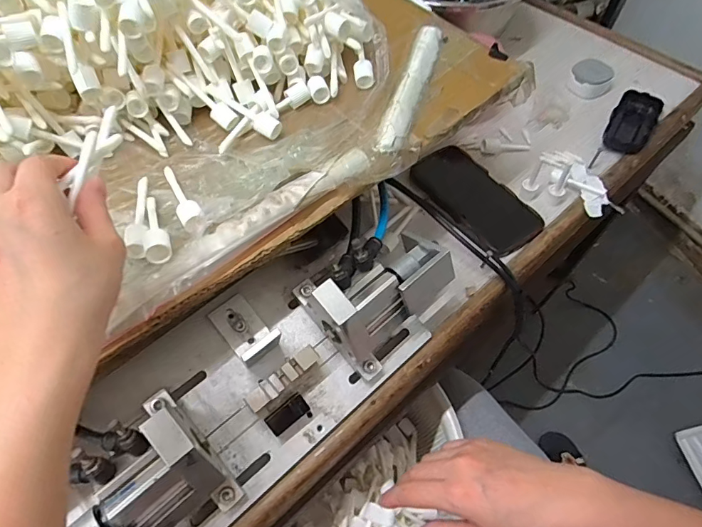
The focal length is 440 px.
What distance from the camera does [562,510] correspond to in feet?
0.999

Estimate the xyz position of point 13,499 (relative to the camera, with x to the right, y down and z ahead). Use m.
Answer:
(-0.134, 0.094, 0.176)

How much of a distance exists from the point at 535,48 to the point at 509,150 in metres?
0.259

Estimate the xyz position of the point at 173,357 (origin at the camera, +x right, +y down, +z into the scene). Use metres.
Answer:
(-0.159, 0.085, 0.395)

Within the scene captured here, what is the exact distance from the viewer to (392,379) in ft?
1.386

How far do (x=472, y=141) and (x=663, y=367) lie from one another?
98.4cm

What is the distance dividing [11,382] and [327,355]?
0.261 meters

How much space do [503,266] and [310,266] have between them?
0.211 meters

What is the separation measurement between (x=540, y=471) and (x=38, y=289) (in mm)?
339

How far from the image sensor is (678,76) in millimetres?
685

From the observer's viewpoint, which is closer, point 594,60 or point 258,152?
point 258,152

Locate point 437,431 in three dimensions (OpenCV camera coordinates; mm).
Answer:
(118, 229, 600)

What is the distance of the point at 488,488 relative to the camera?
0.319 m

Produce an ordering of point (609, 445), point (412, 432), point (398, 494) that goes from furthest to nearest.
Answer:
point (609, 445) → point (412, 432) → point (398, 494)

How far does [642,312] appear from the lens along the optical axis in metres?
1.268

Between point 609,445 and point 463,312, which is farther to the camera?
point 609,445

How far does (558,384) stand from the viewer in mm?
1154

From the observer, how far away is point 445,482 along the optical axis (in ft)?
1.094

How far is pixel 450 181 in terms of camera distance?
28.55 inches

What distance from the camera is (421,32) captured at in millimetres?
458

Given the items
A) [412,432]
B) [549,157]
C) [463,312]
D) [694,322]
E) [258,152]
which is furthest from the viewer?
[694,322]

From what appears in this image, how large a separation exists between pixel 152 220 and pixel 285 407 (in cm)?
19.0

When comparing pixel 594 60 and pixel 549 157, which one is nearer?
pixel 549 157
